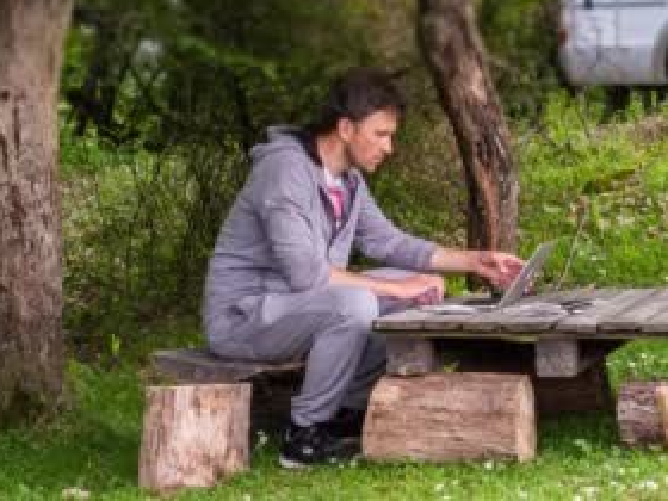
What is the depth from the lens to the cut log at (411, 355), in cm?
1465.3
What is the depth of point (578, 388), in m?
16.08
